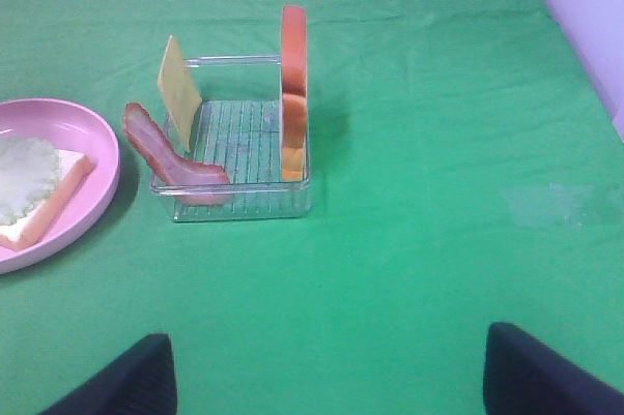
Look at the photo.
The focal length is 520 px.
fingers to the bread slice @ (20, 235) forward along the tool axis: 29.7 cm
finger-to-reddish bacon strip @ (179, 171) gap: 35.9 cm
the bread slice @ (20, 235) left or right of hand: Left
